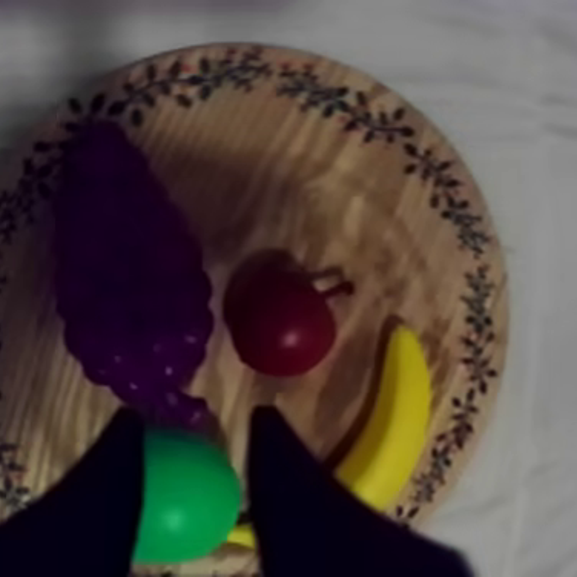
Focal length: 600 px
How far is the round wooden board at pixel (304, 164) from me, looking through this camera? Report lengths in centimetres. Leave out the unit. 28.4
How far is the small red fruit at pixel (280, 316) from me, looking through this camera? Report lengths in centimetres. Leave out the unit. 25.3
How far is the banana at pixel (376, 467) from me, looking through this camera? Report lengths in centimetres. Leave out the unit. 28.6
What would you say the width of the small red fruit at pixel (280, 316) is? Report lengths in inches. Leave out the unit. 2.2
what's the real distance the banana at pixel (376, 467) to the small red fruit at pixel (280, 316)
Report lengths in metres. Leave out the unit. 0.101
